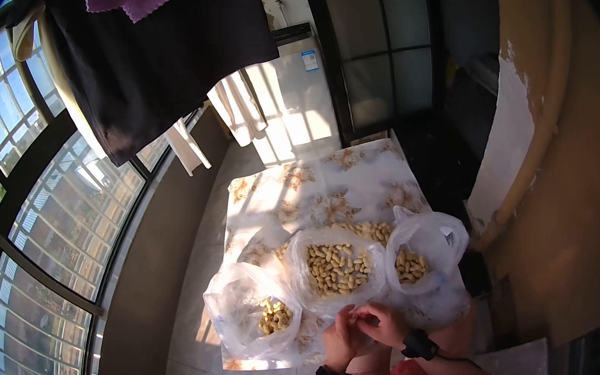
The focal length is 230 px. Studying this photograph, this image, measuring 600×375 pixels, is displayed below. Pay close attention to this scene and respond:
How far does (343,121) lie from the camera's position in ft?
4.416

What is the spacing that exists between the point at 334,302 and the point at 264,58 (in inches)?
21.04

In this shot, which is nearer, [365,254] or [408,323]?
[408,323]

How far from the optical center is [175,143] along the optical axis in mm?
937

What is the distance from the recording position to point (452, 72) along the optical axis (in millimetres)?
1337

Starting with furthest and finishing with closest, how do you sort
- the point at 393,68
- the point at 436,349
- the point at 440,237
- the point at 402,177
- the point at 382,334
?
1. the point at 393,68
2. the point at 402,177
3. the point at 440,237
4. the point at 382,334
5. the point at 436,349

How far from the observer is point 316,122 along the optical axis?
4.135ft

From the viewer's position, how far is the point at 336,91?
46.03 inches

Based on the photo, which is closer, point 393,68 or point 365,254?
point 365,254

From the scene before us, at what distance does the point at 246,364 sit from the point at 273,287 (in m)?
0.209

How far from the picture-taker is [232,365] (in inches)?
15.83

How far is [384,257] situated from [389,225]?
12.2 centimetres

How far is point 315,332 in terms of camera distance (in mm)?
422

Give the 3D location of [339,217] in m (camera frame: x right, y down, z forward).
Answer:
(0.108, 0.082, 0.610)

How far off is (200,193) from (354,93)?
126.2 centimetres

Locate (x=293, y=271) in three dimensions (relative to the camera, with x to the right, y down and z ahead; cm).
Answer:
(-1.3, 18.4, 47.7)

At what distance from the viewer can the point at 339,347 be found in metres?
0.343

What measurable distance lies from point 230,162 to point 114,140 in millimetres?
1650

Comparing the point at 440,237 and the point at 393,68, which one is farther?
the point at 393,68

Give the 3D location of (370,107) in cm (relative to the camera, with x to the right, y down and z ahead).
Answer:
(43.0, -48.7, 129.2)

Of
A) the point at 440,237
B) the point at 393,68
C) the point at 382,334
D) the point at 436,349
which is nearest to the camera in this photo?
the point at 436,349

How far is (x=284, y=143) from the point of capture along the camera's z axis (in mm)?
1365

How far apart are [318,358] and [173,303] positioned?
108.7 centimetres
